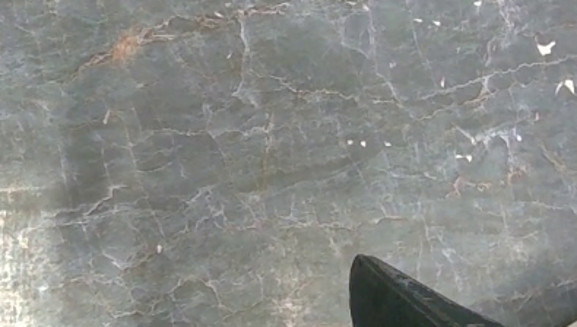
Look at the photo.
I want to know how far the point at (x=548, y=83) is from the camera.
~38.2 cm.
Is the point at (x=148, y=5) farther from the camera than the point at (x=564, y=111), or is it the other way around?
The point at (x=564, y=111).
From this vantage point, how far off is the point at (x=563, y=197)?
~38.3 cm.
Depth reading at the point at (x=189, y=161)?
~32.3 cm.
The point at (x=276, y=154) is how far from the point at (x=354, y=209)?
~5.2 cm.
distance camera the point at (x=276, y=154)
~33.7 cm.
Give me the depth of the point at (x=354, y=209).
~34.8 cm.
